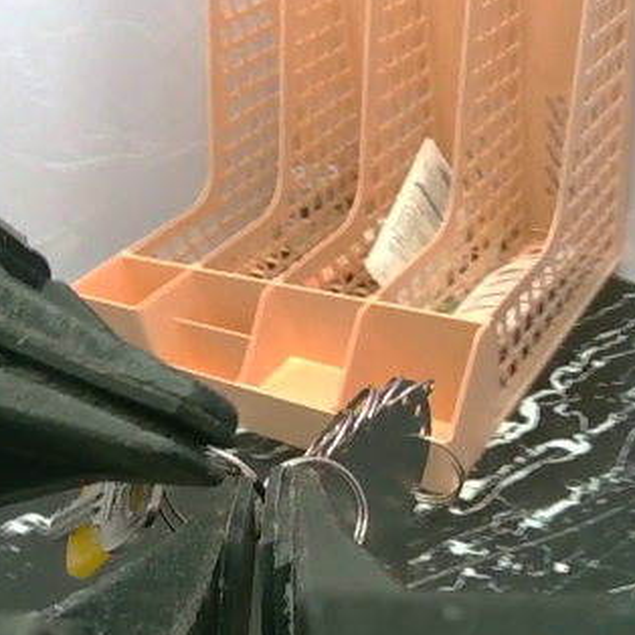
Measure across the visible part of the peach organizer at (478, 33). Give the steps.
Actual span ≈ 37.2 cm
Edges: (209, 65), (620, 237)
Apparent span = √((620 - 209)² + (237 - 65)²) = 446 px
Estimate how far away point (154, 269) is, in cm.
63.0
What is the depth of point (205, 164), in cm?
78.8
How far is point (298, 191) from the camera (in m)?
0.687
